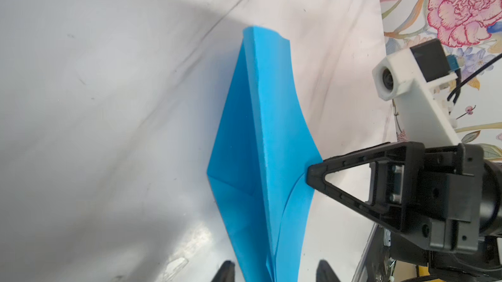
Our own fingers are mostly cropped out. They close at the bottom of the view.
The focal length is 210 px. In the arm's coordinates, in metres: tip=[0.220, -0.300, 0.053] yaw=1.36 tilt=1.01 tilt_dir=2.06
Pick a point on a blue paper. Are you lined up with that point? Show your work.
Blue paper: pixel (271, 235)
Spot straight below the gripper: (212, 253)
Error right in the image ≈ 0.038 m
Error up in the image ≈ 0.004 m
Image right, in the arm's axes = (cos(yaw), sin(yaw)) = (cos(1.36), sin(1.36)) = (0.209, 0.978)
Image up, in the arm's axes = (-sin(yaw), cos(yaw)) = (-0.978, 0.209)
Move = error right × image right + error up × image up = 0.038 × (0.209, 0.978) + 0.004 × (-0.978, 0.209) = (0.004, 0.038) m
New position = tip + move = (0.220, -0.300) + (0.004, 0.038) = (0.224, -0.262) m
Length of the move = √(0.004² + 0.038²) = 0.038 m
Lined up (within 0.02 m)? 0.038 ≥ 0.02, so no
